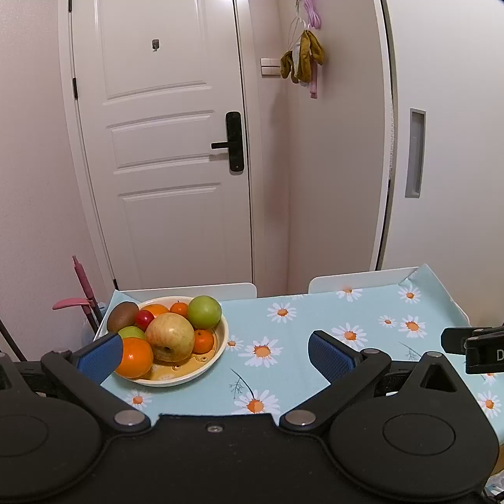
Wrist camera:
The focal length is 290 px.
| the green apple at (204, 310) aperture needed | 0.053m |
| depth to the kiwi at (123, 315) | 0.438m |
